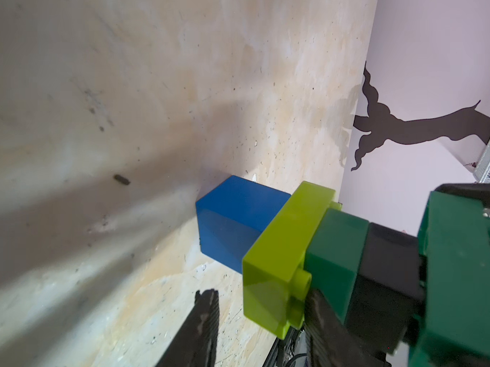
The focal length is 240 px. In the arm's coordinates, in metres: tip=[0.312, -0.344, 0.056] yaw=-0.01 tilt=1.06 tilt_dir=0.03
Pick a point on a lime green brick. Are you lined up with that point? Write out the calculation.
Lime green brick: at (275, 277)
Spot straight below the gripper: (258, 304)
Error right in the picture: about 0.000 m
Error up in the picture: about 0.018 m
Picture right, in the arm's axes = (cos(yaw), sin(yaw)) = (cos(-0.01), sin(-0.01)) = (1.000, -0.010)
Picture up, in the arm's axes = (-sin(yaw), cos(yaw)) = (0.010, 1.000)
Move = error right * picture right + error up * picture up = 0.000 * (1.000, -0.010) + 0.018 * (0.010, 1.000) = (0.000, 0.018) m
Goal = tip + move = (0.312, -0.344) + (0.000, 0.018) = (0.312, -0.326) m
Length of the move = sqrt(0.000^2 + 0.018^2) = 0.018 m
Lined up (within 0.02 m)? 0.018 < 0.02, so yes
